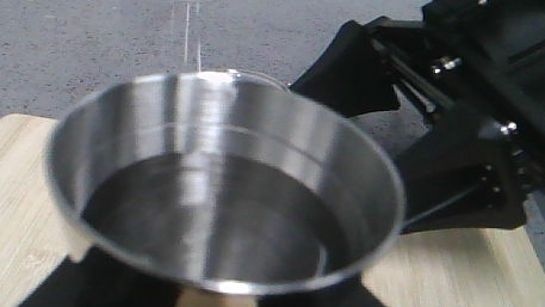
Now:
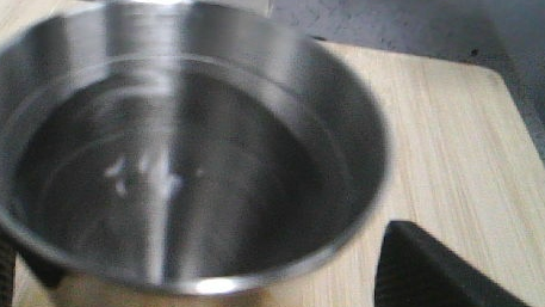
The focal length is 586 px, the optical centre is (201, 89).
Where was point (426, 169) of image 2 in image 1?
[437, 297]
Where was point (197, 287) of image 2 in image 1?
moved
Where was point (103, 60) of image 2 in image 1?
moved
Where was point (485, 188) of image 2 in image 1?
out of view
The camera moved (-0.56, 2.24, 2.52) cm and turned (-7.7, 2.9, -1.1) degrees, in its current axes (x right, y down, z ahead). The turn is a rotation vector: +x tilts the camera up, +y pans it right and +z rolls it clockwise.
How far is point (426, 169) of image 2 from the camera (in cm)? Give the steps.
In image 1: (437, 297)
Lens distortion: small
Corrected for the turn = (437, 297) rotated by (7.7, -2.9, 1.1) degrees = (392, 213)
Parallax in y = 213 - 169 = 44 px
Pixels from centre = 213 - 89 = 124 px
Depth = (focal length · move down - pixels from centre · move ahead) / parallax = (586 · 2.24 - 124 · 2.52) / 44 = (1312.64 - 312.48) / 44 = 1000.16 / 44 = 22.7 cm
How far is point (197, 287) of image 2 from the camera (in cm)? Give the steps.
In image 1: it moved, so can't triangulate
Depth by eye ≈ 6.4 cm
